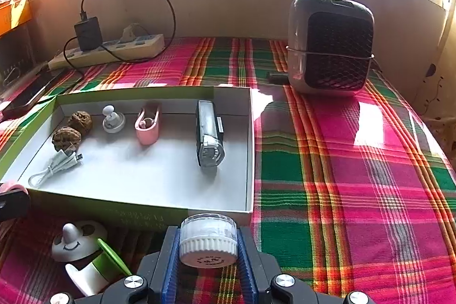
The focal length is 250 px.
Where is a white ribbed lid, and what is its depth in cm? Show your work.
Location: (208, 241)
Opposite edges: (179, 241), (238, 241)
Size in the image = 238 - 179 = 59 px
Physical size ≈ 2.6 cm
Distance = focal length * physical size / size in the image = 250 * 2.6 / 59 = 11.0 cm
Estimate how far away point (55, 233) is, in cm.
17.3
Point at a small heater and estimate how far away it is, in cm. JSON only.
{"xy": [330, 43], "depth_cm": 23.1}
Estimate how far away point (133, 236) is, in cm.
17.0
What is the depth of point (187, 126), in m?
0.250
